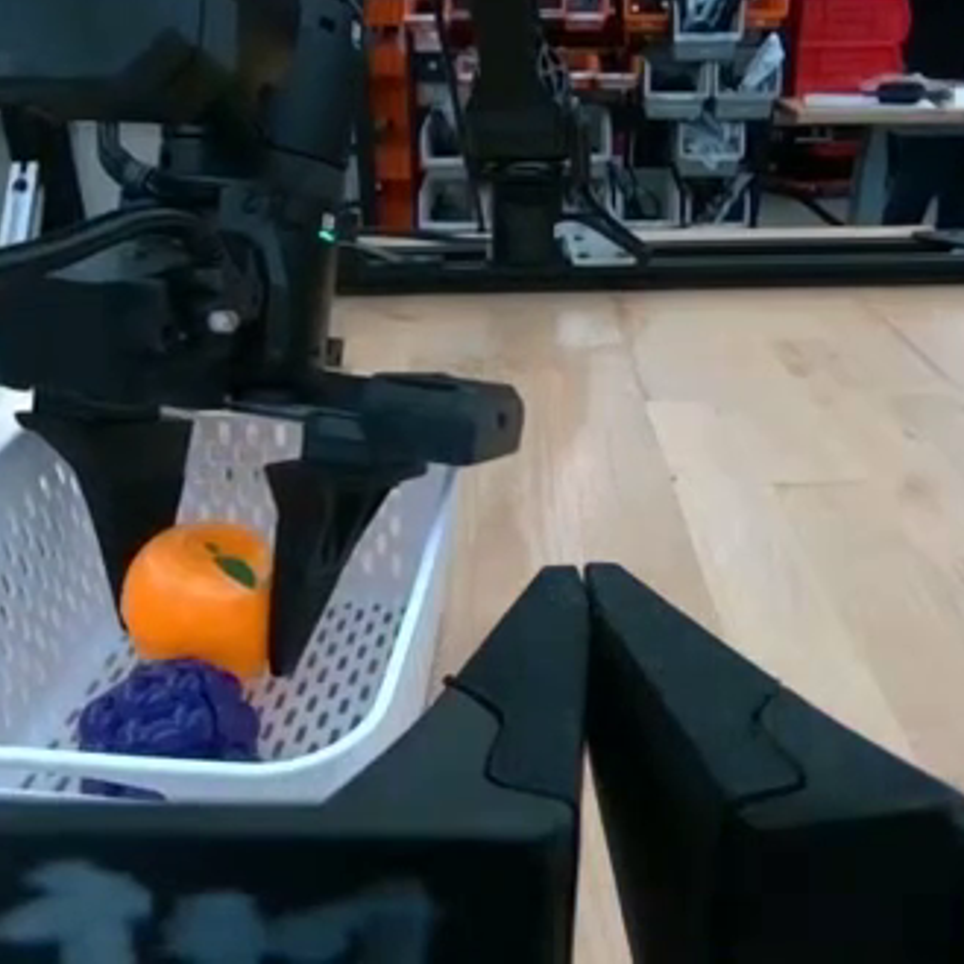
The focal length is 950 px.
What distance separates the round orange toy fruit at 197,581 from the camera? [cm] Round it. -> approx. 29 centimetres
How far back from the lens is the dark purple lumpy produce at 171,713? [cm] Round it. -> approx. 26 centimetres
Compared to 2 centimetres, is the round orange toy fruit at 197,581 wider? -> yes
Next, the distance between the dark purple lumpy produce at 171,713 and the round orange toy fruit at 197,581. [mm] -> approx. 46 millimetres
